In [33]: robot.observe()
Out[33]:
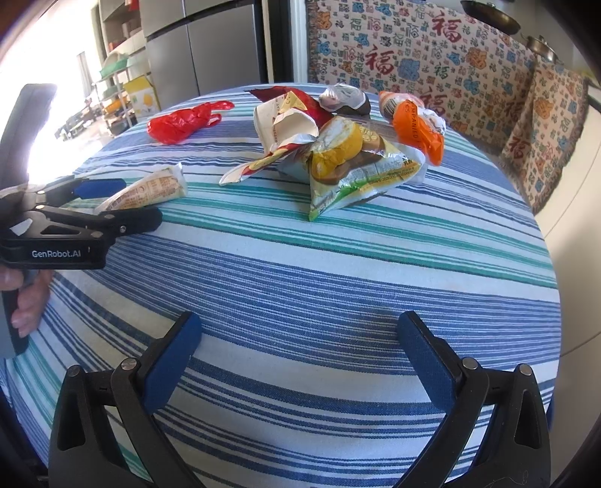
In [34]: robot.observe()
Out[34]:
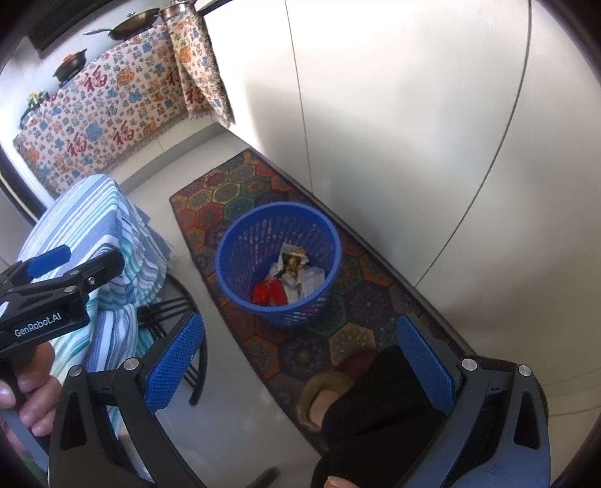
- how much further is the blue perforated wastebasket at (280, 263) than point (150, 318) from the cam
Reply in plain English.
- The difference in camera distance, the blue perforated wastebasket at (280, 263) minus point (150, 318), is 19.5 centimeters.
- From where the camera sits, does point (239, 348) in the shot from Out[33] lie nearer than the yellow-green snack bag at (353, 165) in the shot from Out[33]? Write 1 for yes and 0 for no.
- 1
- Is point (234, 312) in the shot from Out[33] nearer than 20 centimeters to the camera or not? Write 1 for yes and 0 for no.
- 1
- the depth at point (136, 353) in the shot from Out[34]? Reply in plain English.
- Point (136, 353) in the shot from Out[34] lies at roughly 32.4 centimeters from the camera.
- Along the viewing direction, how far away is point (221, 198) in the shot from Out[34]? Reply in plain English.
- In camera coordinates, point (221, 198) in the shot from Out[34] has a depth of 90.6 centimeters.
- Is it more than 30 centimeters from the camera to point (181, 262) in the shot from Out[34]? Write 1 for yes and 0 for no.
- 1
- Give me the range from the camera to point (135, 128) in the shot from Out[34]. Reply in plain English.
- Point (135, 128) in the shot from Out[34] is at a depth of 83.4 centimeters.
